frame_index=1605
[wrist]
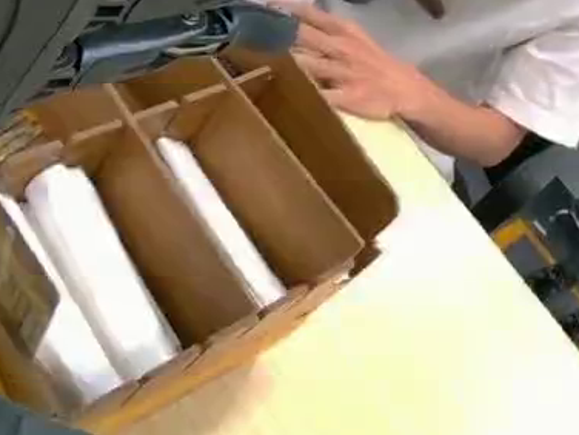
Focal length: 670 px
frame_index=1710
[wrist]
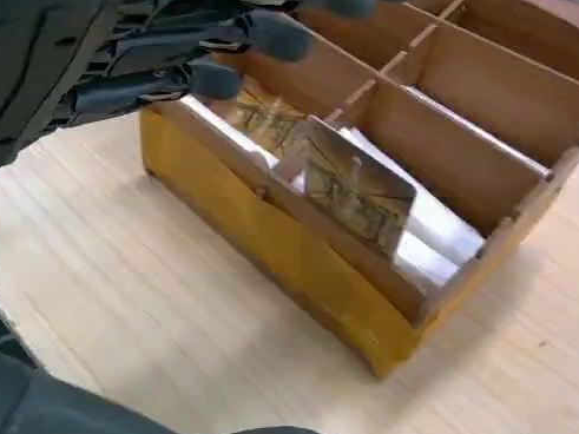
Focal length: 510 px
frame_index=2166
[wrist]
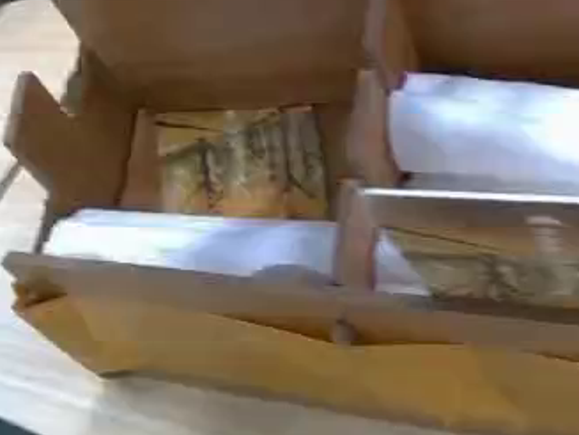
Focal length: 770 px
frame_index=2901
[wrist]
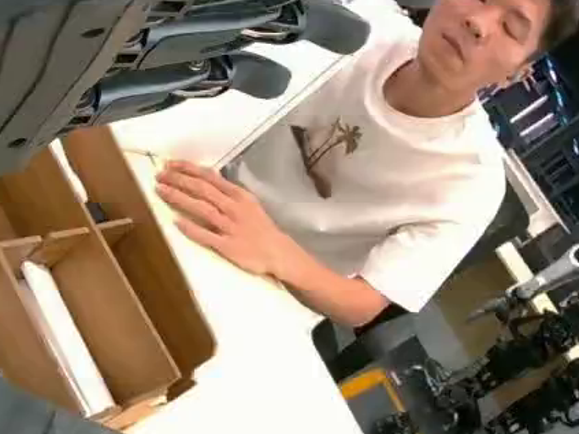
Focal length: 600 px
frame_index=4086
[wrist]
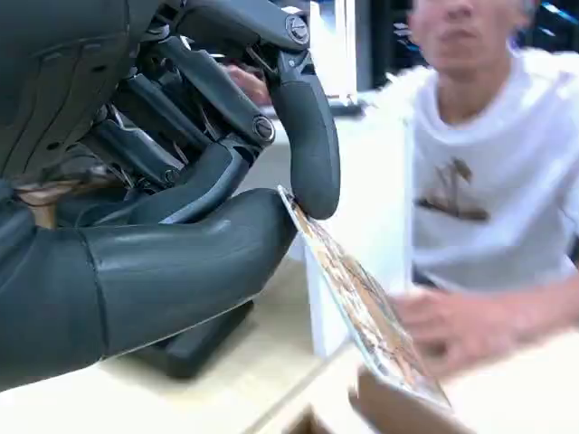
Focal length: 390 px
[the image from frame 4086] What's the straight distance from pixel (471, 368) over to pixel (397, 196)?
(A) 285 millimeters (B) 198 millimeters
(B)
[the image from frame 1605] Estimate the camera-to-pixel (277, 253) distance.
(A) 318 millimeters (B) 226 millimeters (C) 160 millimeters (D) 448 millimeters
(A)
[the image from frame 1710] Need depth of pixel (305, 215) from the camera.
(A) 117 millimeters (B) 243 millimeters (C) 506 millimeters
(B)
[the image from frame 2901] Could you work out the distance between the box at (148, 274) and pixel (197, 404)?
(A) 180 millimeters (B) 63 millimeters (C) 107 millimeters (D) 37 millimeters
(A)
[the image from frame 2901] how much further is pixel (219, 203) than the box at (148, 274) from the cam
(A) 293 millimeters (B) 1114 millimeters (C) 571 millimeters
(A)
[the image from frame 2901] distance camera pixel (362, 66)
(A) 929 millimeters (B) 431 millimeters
(A)
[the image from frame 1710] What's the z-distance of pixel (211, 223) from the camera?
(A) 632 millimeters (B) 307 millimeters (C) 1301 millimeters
(B)
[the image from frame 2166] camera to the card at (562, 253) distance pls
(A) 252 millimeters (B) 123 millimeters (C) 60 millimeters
(B)
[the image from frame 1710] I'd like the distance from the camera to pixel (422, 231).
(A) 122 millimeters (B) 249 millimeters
(B)
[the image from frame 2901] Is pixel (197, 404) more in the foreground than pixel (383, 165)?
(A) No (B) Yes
(B)
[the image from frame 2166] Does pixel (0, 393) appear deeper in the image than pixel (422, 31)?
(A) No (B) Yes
(B)
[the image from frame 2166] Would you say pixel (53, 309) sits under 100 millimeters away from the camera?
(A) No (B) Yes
(A)
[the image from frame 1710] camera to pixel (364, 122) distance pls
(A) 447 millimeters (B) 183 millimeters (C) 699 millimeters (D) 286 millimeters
(D)
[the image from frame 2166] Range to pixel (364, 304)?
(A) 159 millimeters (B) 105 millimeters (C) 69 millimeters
(A)
